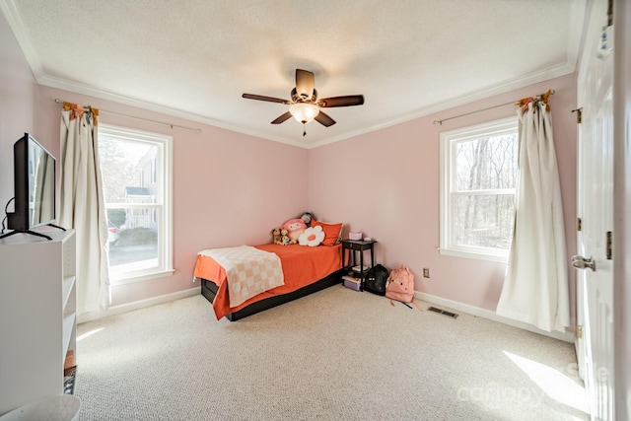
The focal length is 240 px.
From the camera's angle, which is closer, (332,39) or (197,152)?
(332,39)

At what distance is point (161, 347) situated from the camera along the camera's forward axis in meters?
2.11

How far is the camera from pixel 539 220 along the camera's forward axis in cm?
215

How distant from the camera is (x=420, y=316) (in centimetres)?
265

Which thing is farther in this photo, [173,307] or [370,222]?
[370,222]

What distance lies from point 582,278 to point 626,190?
1.46 metres

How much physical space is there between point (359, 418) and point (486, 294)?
202cm

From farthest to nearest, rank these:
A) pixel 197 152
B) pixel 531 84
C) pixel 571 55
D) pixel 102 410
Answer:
pixel 197 152, pixel 531 84, pixel 571 55, pixel 102 410

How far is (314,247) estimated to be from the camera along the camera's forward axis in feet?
11.8

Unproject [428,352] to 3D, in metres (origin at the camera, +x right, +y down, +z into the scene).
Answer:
(0.95, 1.19, 2.03)

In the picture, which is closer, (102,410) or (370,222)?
(102,410)

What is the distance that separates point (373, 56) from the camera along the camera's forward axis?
6.51ft

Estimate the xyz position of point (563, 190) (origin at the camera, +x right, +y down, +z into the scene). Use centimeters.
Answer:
(222, -18, 215)

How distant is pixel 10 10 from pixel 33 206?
51.9 inches

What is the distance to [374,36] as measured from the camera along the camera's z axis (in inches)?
69.0

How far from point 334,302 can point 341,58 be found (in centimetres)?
265

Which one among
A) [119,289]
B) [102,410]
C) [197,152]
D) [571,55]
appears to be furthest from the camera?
[197,152]

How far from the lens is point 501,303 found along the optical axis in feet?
7.75

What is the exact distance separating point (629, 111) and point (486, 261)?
236cm

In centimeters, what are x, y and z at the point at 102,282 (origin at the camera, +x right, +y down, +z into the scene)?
(-223, 75, 252)

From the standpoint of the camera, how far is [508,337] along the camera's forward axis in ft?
7.33

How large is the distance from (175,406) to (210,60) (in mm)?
2550

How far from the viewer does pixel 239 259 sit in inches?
109
